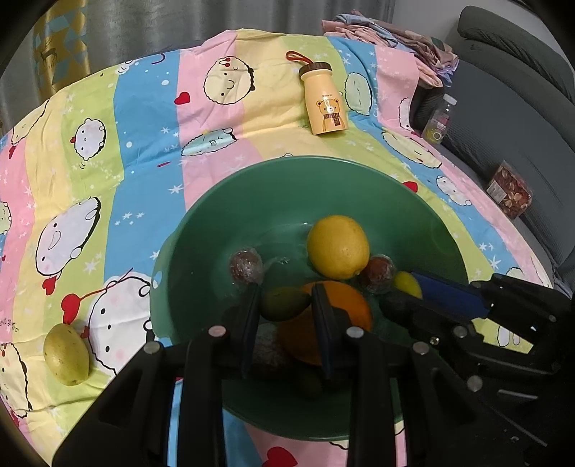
Question: depth check: pixel (124, 196) vs pixel (162, 277), which is farther
Answer: pixel (124, 196)

Question: What's the camera's distance to pixel (168, 203), in centimetres? Just the number.
Answer: 25.2

Question: i need the depth for pixel (389, 270)
In centimetres, please. Just the number.
Answer: 17.3

Question: Please report the distance between the lens and pixel (283, 72). In centimetres, please. Just the number.
Answer: 33.5

Question: what is distance of pixel (167, 104) to the camera
In centimetres, please. Just the number.
Answer: 28.3

Question: Guess how far pixel (212, 60) is from the lens. In centimetres, please. Just the number.
Answer: 27.5

